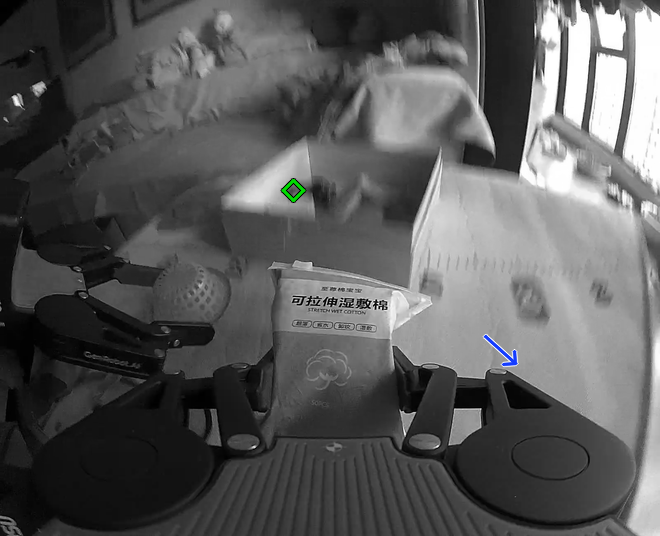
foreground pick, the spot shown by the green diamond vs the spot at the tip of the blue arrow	the spot at the tip of the blue arrow
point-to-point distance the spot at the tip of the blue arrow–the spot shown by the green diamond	330 millimetres
